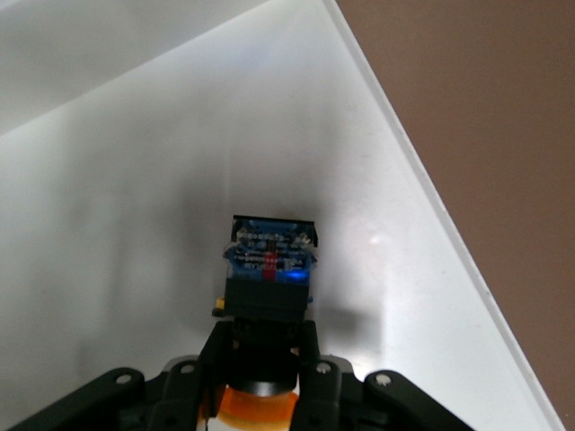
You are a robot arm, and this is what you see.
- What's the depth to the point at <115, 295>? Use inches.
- 7.1 inches
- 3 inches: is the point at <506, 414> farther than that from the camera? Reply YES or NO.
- YES
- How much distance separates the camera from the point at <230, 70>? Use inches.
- 7.1 inches
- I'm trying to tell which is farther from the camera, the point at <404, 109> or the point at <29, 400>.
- the point at <404, 109>
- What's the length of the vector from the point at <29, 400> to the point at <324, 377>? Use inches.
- 6.7 inches
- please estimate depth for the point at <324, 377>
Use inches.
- 4.4 inches
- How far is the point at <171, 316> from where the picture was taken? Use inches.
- 7.0 inches
